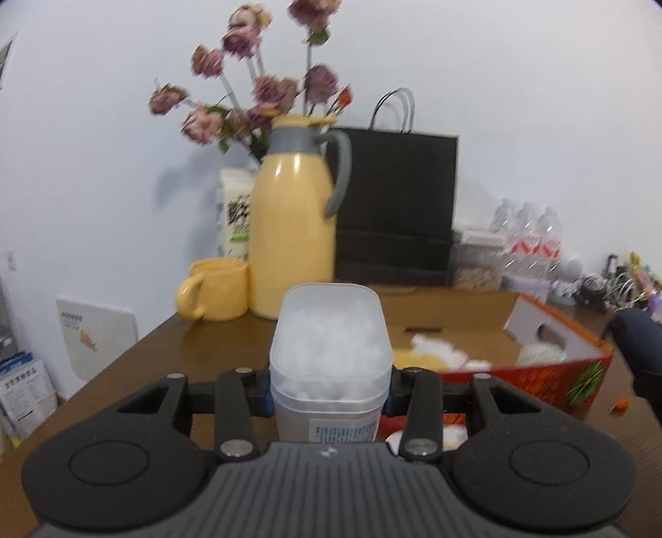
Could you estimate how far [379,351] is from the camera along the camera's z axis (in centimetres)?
10.6

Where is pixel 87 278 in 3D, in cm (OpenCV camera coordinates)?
(-78.4, 2.2, 79.5)

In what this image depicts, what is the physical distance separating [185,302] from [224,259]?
134 mm

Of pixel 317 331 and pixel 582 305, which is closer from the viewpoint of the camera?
pixel 317 331

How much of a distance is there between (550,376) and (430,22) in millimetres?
777

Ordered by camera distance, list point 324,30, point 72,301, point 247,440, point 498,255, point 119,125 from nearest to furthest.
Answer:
point 247,440
point 324,30
point 498,255
point 119,125
point 72,301

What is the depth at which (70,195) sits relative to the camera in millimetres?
739

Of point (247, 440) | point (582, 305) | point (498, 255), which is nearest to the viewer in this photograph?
point (247, 440)

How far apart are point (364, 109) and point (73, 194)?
2.979ft

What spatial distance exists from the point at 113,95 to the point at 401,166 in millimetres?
846

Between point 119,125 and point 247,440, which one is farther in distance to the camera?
point 119,125

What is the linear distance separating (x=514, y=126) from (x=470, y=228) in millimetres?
304

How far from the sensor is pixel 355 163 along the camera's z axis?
56.8 cm

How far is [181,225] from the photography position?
73.0 centimetres

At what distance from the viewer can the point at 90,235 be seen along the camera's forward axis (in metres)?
0.762

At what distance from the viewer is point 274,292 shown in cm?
46.5

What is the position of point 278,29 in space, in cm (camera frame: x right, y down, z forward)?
(-12.8, -58.7, 59.8)

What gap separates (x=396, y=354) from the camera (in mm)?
271

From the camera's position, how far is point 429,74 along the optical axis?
1.967 ft

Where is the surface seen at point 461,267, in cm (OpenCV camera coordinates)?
(25.2, -0.5, 57.5)

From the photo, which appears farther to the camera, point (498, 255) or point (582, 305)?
point (582, 305)

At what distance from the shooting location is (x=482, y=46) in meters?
0.563

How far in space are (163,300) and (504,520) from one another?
896 millimetres
